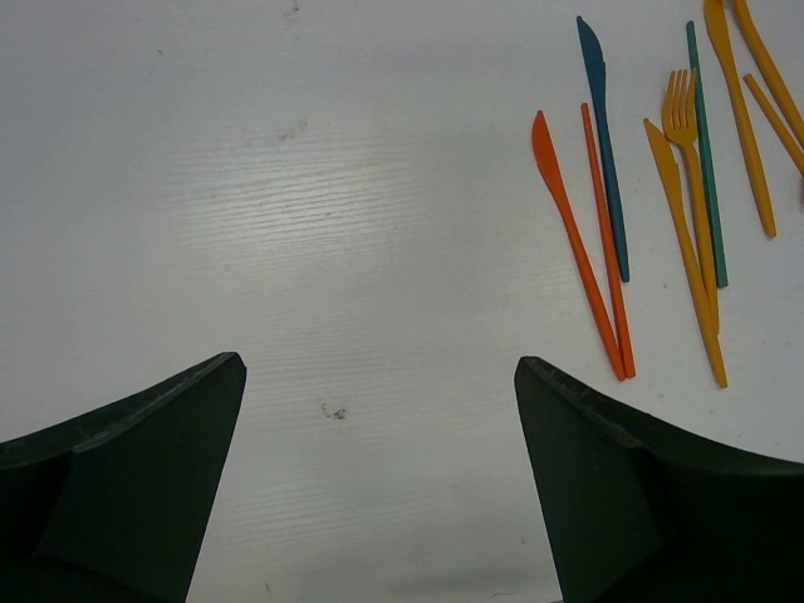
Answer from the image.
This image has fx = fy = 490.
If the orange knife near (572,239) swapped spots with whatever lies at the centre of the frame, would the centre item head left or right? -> right
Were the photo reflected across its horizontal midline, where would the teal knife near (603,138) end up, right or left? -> right
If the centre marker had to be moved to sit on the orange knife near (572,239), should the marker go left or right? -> right
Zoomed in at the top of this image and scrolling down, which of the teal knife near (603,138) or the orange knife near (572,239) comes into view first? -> the teal knife
